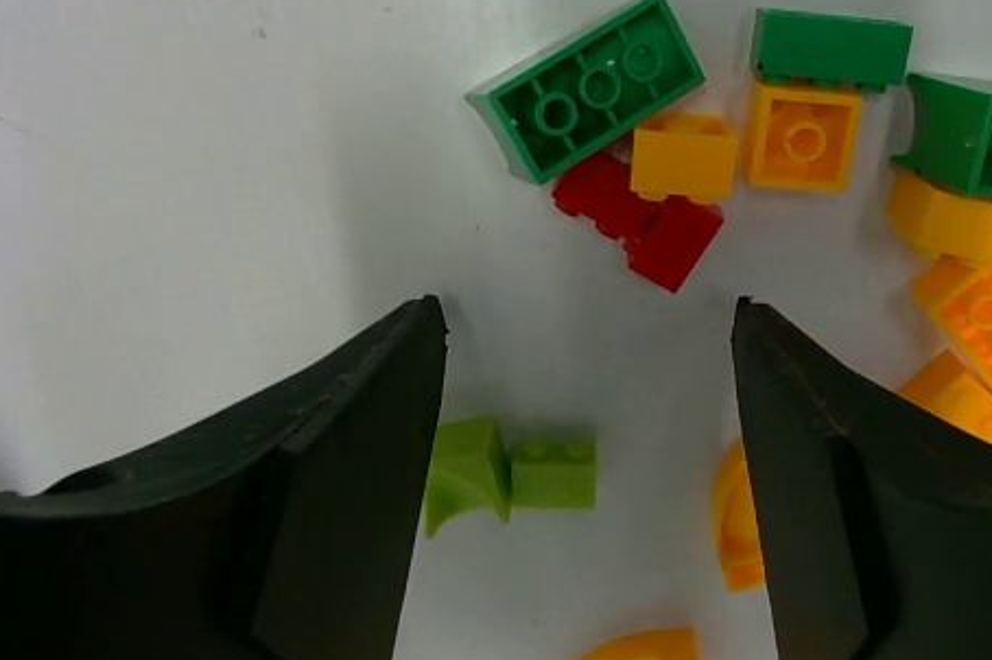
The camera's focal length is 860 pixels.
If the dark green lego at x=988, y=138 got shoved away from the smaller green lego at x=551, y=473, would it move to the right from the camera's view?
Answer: Yes
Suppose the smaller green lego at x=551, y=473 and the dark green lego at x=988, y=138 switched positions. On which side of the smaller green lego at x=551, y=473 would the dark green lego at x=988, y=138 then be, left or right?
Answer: Left
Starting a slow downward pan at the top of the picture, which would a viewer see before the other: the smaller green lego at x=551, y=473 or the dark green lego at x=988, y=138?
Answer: The dark green lego
